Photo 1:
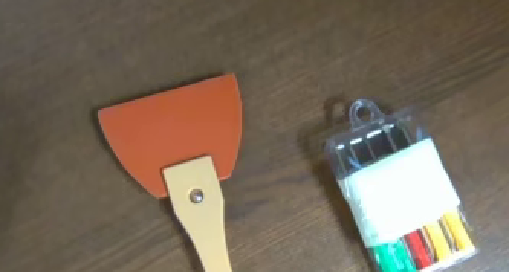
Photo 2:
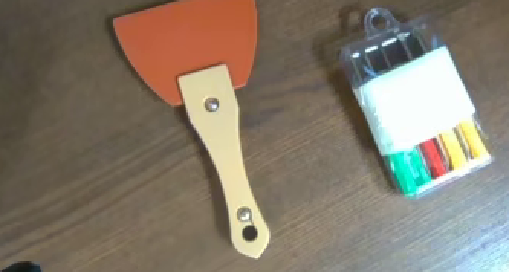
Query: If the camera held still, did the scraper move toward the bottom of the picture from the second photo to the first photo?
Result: Yes
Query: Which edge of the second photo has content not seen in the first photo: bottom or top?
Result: Bottom
